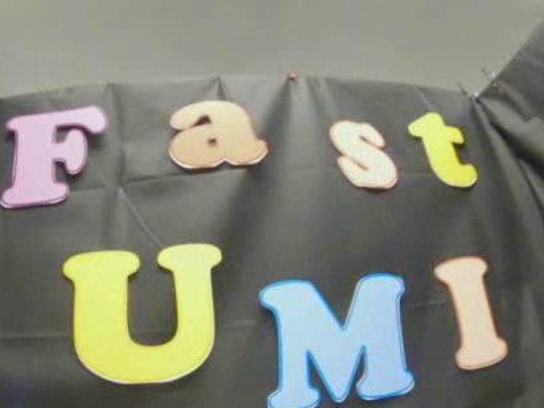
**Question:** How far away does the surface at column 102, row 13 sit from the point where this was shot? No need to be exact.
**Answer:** Close to 86 inches.

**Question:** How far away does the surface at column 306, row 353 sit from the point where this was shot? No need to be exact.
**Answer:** Close to 34 inches.

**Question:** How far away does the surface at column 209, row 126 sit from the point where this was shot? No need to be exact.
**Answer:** Close to 46 inches.

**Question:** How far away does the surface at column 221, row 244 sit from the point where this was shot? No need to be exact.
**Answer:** Close to 38 inches.

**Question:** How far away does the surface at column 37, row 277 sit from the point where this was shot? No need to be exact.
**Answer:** Close to 32 inches.

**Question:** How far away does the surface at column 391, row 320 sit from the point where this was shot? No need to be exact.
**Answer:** Close to 38 inches.

